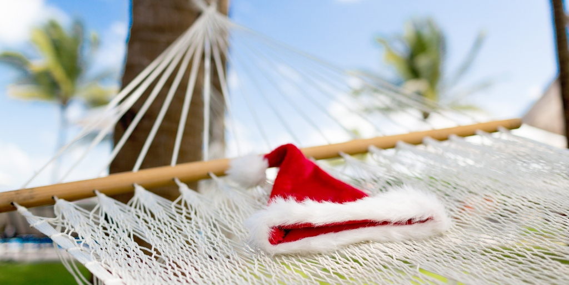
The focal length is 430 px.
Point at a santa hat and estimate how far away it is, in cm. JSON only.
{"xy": [329, 207], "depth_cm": 57.4}
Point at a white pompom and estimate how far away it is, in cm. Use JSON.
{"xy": [248, 170], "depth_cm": 75.9}
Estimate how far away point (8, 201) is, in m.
0.702
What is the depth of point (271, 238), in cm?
55.3
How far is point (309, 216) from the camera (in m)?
0.561
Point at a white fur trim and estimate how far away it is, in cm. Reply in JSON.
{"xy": [346, 212], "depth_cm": 56.9}
